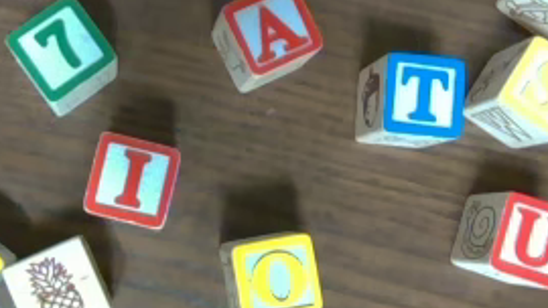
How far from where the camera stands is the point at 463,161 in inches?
11.55

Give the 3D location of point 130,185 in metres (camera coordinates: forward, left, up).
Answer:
(0.231, 0.051, -0.011)

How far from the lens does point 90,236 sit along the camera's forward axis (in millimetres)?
254

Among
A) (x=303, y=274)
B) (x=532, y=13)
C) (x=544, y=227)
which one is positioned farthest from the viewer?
(x=532, y=13)

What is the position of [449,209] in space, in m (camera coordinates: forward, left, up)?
(0.290, -0.071, -0.024)

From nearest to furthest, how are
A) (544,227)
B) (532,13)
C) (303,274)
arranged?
(303,274), (544,227), (532,13)

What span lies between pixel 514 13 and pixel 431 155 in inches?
2.70

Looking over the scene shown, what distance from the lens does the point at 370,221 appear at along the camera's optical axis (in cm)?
28.1

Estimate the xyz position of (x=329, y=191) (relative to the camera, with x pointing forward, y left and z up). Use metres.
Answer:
(0.279, -0.021, -0.016)

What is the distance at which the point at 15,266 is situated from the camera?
218 mm

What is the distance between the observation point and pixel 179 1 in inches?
10.74

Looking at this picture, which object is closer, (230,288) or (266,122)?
(230,288)

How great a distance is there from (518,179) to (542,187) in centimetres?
1.1

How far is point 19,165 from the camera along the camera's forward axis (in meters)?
0.251

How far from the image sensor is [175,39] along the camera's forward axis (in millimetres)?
271

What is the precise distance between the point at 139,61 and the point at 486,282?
170 mm

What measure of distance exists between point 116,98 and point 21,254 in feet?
0.241

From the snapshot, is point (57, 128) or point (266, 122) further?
point (266, 122)

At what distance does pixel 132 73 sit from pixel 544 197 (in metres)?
0.180

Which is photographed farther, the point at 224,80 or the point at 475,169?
the point at 475,169

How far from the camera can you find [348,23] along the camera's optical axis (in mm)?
288

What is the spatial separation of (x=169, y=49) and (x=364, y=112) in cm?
8.2

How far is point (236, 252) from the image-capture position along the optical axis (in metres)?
0.238
